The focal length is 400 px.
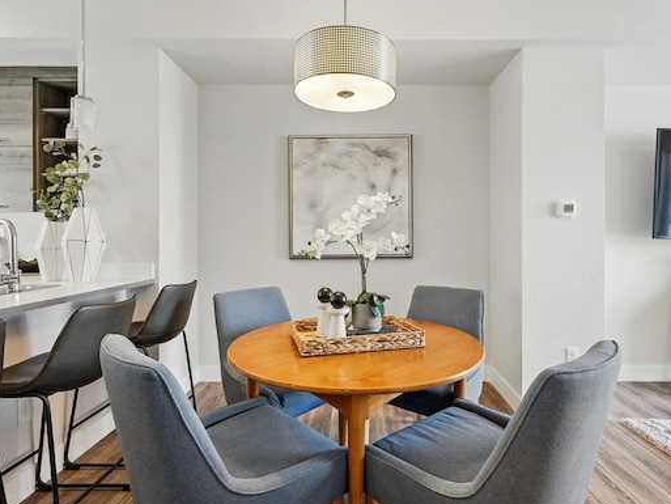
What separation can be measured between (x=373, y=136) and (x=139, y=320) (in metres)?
2.21

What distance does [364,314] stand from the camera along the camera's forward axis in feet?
5.39

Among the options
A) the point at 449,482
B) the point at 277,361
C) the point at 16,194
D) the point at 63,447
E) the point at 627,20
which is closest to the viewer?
the point at 449,482

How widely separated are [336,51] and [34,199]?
283 cm

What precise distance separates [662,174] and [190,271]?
3683mm

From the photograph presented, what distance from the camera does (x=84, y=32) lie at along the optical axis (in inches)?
99.2

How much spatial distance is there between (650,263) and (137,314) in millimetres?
3920

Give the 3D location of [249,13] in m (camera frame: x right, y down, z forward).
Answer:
(-0.56, -1.54, 2.56)

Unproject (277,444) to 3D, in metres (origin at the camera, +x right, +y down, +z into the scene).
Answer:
(-0.18, 0.61, 1.28)

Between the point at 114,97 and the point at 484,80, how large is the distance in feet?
8.94

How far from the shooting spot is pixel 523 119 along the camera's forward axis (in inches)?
105

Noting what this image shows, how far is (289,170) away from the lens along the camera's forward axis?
10.7ft

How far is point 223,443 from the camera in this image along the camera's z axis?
130 centimetres

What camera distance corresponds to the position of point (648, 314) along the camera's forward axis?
3.28 meters

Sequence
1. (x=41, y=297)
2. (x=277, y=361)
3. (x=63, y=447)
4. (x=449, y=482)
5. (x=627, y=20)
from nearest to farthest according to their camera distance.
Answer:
1. (x=449, y=482)
2. (x=277, y=361)
3. (x=41, y=297)
4. (x=63, y=447)
5. (x=627, y=20)

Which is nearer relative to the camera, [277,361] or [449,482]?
[449,482]

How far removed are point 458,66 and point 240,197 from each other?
6.38ft

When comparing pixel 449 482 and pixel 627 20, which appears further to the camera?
pixel 627 20

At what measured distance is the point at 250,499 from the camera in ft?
3.25

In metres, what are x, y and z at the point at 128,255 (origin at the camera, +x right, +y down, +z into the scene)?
(-1.37, 0.02, 2.64)

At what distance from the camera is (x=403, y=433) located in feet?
4.49

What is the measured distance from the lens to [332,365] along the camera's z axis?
4.40ft

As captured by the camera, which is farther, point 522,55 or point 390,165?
point 390,165
